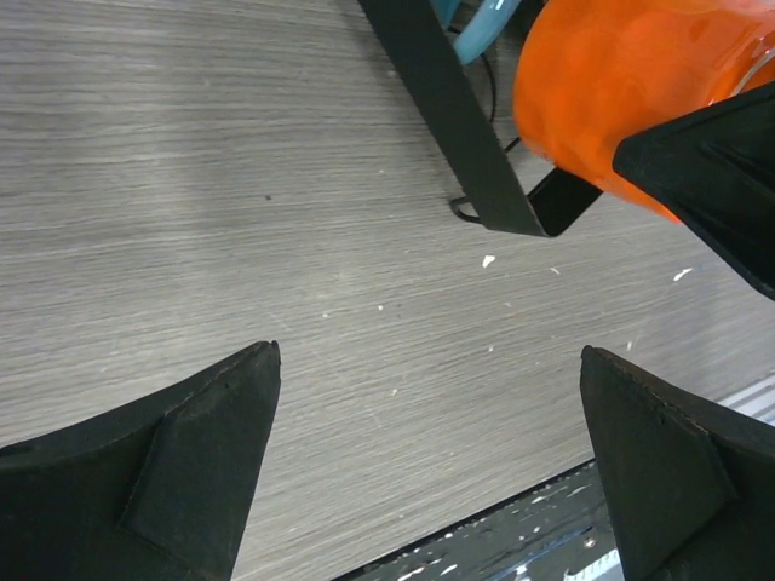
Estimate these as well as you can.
Copying the photo's arrangement of the glossy orange ceramic mug at pixel <627, 61> and the light blue cup at pixel <481, 30> onto a shelf, which side would the glossy orange ceramic mug at pixel <627, 61> occupy, left or right? Right.
With the camera looking straight north, which compass direction, east or west, leads from the glossy orange ceramic mug at pixel <627, 61> toward the light blue cup at pixel <481, 30>? West.
